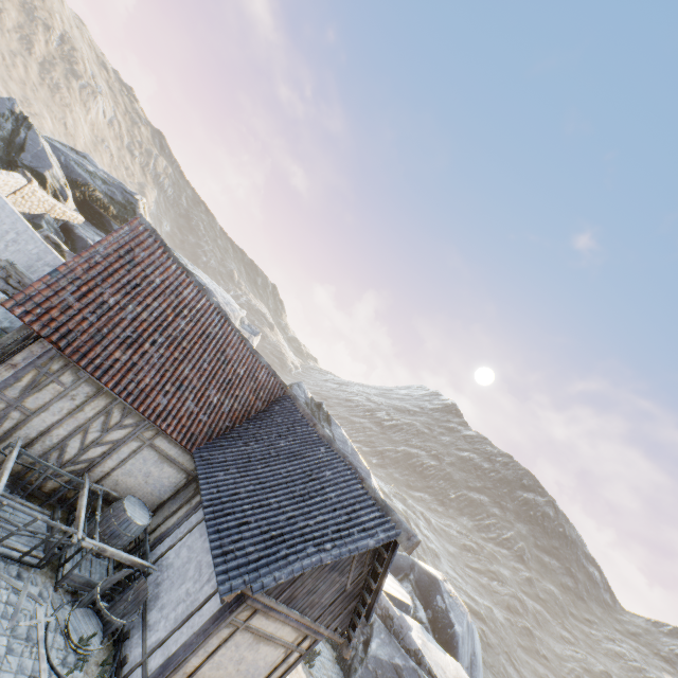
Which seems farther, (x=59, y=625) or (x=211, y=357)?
(x=211, y=357)

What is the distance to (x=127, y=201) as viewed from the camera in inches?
1019

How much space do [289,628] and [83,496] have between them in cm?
548

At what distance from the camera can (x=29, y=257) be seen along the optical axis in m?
11.5

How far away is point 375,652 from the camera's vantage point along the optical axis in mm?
14812

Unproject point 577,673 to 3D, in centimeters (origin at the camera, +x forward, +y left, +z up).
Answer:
(4694, -3308, -4628)

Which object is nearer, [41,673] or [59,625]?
[41,673]

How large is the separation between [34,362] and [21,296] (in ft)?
4.64

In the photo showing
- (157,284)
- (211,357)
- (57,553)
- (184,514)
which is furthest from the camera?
(211,357)

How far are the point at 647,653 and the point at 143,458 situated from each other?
105 metres

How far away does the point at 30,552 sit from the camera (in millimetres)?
6566

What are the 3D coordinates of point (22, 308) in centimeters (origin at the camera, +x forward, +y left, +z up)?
(679, 633, 60)

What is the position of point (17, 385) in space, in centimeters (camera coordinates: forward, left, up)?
(718, 681, -98)

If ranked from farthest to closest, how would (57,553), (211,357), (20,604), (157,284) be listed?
(211,357)
(157,284)
(57,553)
(20,604)

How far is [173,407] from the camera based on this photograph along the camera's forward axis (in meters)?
9.16

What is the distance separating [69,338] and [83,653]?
20.0 ft

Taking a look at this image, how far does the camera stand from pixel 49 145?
70.1 feet

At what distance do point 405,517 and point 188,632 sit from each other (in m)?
48.1

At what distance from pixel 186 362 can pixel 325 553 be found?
20.7 feet

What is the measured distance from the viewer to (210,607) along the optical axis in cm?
677

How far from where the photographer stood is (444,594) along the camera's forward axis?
79.6 ft

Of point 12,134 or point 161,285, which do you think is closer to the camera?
point 161,285

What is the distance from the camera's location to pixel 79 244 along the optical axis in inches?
756
